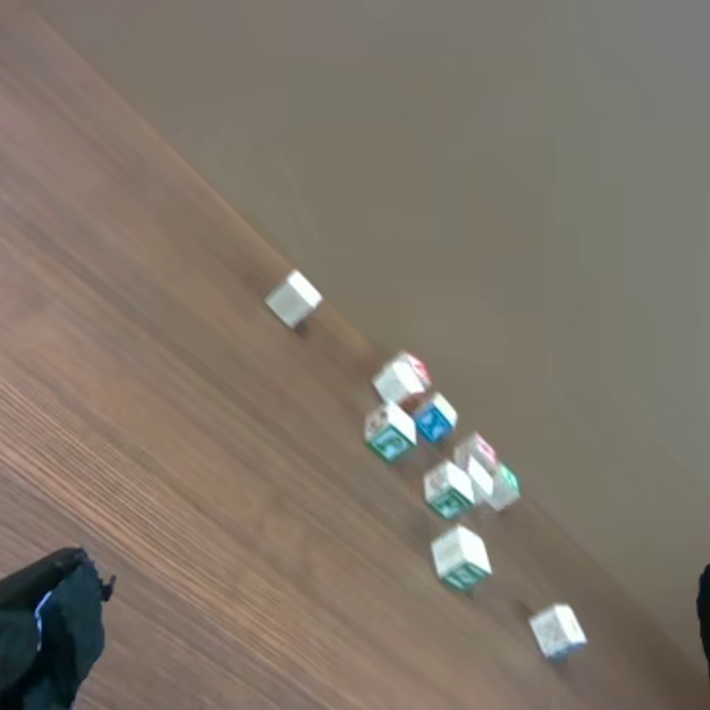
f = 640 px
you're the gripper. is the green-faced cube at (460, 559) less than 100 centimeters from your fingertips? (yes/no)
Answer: Yes
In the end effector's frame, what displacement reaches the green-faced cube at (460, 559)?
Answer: 3.5 centimeters to the right; 26.6 centimeters down; 28.4 centimeters forward
